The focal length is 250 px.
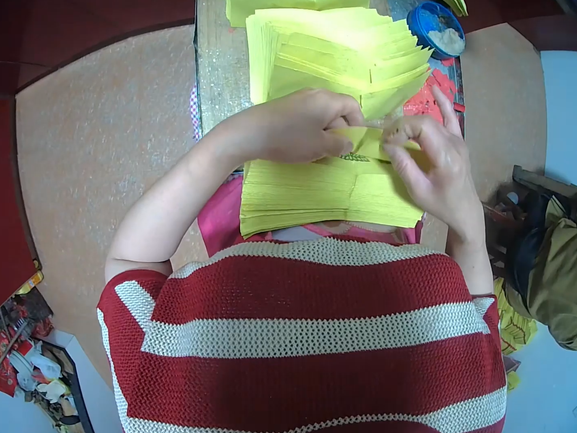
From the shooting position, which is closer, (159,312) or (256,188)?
(159,312)

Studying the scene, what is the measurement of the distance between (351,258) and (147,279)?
20.6 centimetres

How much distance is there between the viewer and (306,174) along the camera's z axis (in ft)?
0.820

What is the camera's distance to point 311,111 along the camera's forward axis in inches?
7.38

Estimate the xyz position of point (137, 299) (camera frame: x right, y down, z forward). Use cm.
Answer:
(-14.7, 8.0, 20.0)

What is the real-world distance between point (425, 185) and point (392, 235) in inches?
3.80

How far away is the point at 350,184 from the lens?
0.255m

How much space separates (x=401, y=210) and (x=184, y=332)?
0.257 m

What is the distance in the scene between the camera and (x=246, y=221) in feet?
0.853

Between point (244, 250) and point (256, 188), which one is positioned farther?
point (256, 188)

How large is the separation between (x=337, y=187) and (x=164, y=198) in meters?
0.173

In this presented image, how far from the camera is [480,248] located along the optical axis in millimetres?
217

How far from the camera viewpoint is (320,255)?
0.695 ft

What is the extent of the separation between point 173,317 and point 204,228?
22.8 centimetres

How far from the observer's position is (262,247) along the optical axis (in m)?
0.209

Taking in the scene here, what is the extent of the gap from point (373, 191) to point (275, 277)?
5.63 inches

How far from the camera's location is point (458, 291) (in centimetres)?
18.2

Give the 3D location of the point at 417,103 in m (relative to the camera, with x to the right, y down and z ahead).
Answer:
(0.217, -0.190, 0.344)

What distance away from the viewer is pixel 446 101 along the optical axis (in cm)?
19.7

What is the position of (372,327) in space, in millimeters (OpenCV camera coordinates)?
(68, 87, 175)
